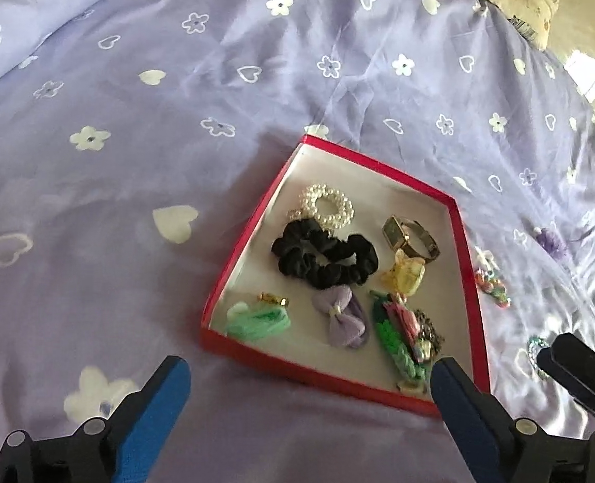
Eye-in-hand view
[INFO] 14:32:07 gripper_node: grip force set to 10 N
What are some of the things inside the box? A scrunchie, a bow, a pearly beaded band and a gold-coloured band
What's the camera's distance to the surface at (339, 96)? ~18.6 inches
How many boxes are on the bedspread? One
For the surface at (331, 408) and the red box seen at (242, 253), which is farther from the camera? the red box seen at (242, 253)
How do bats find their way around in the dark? Many bats make high-pitched calls and listen for the echoes.
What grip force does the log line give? 10 N
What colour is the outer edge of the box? Red
Farther one, the spot seen at (410, 238) or the black scrunchie seen at (322, 255)? the spot seen at (410, 238)
